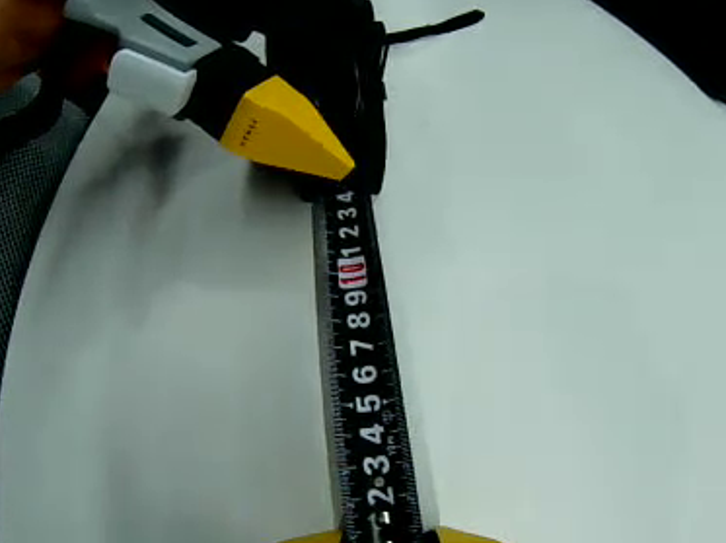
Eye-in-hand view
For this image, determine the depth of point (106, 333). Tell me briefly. The z-distance from the camera to point (106, 333) is 16.3 cm.
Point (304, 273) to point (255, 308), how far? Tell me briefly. A straight line from point (304, 273) to point (255, 308) would be 2.5 cm long.
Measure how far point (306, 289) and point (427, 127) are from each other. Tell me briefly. The real-world distance between point (306, 289) and point (427, 127) is approximately 11.2 cm.
